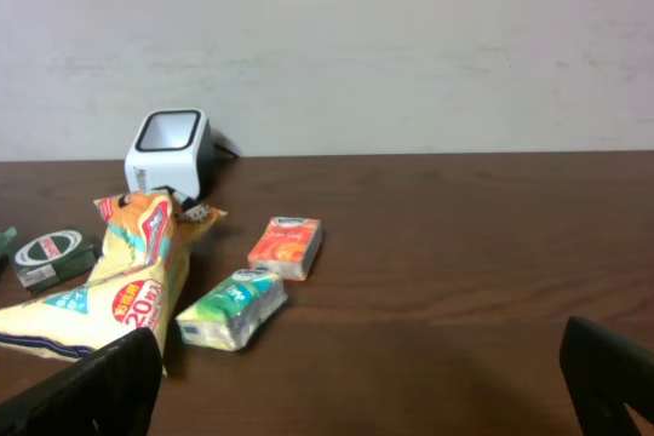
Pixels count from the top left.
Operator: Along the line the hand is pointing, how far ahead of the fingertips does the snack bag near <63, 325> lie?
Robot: The snack bag near <63, 325>: 13.2 cm.
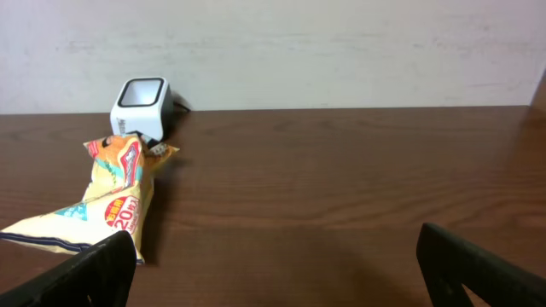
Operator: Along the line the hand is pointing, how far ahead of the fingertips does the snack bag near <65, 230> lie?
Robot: The snack bag near <65, 230>: 13.1 cm.
